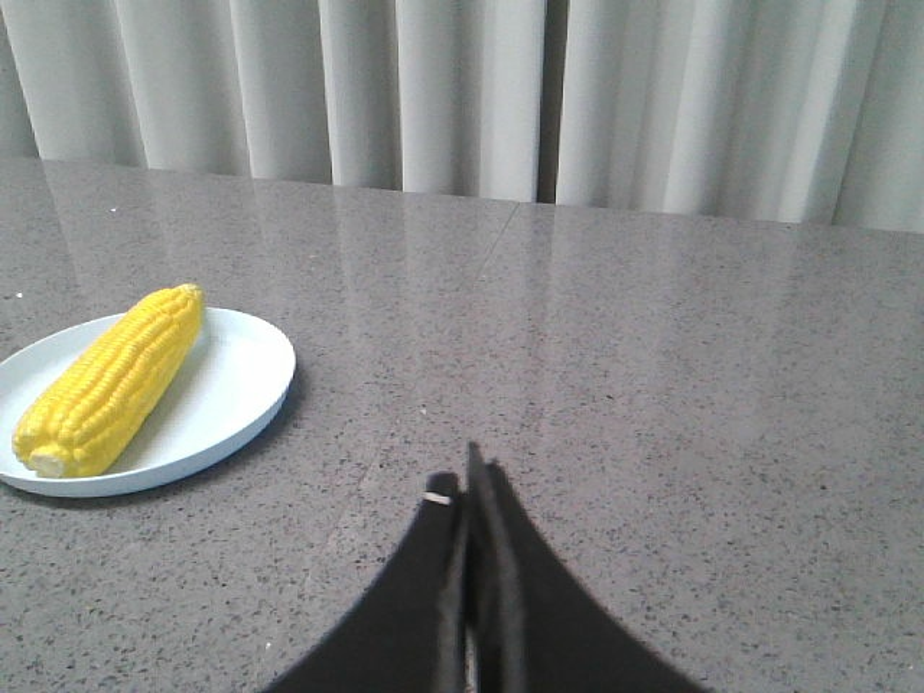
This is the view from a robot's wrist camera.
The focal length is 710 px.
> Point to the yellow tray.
No yellow tray in view, so I can't say.
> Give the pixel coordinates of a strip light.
I don't see the strip light anywhere in the frame.
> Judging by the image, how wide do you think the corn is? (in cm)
It measures about 5.4 cm.
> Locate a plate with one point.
column 238, row 383
